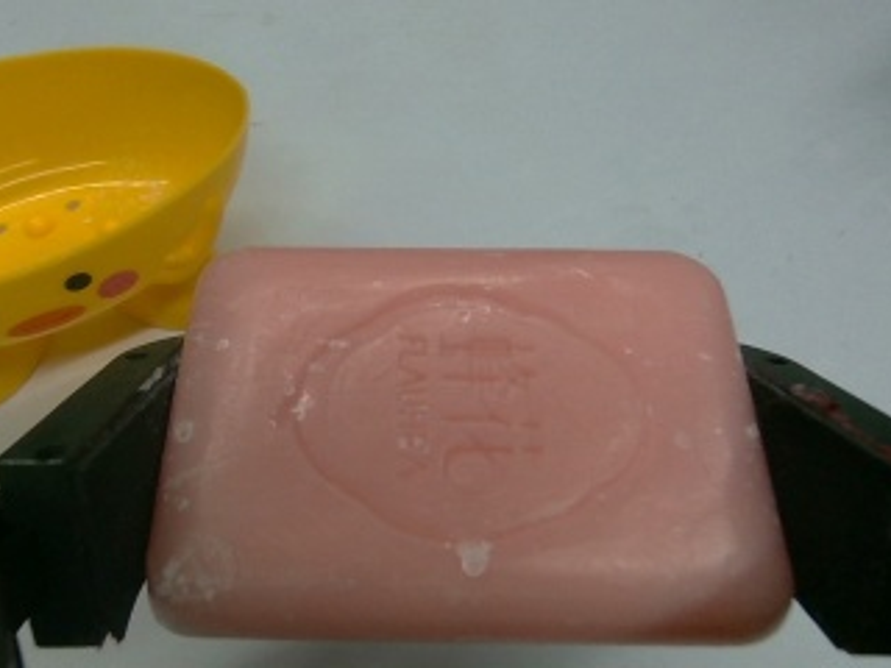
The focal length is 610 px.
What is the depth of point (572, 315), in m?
0.08
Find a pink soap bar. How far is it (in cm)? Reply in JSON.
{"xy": [469, 441], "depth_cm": 7.2}
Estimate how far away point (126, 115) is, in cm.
17.2
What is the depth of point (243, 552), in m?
0.07
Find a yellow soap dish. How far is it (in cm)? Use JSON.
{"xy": [4, 210], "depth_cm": 17.0}
